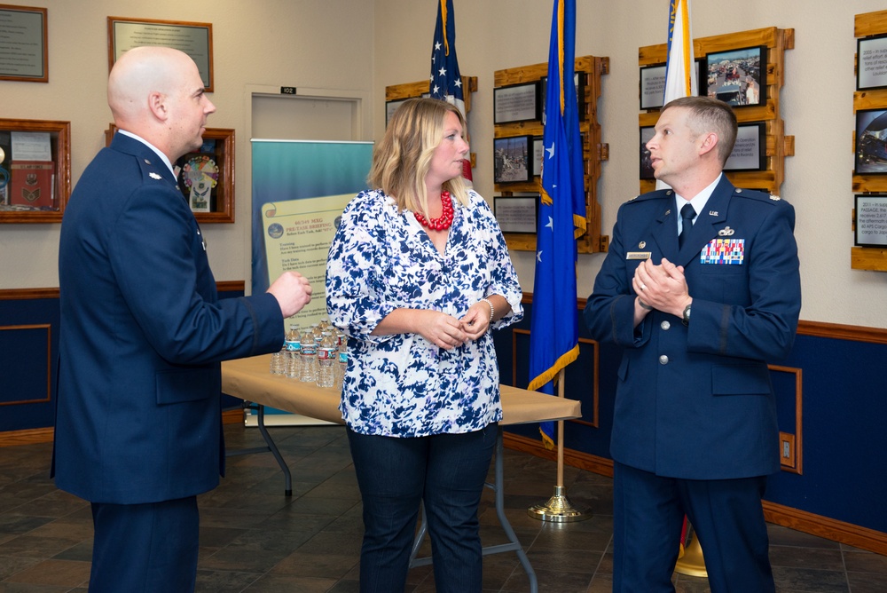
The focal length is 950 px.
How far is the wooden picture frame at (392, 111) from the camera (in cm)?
717.2
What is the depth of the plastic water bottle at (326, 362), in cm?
388.5
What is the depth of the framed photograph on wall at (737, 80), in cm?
444.9
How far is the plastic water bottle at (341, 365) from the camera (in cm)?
389.3
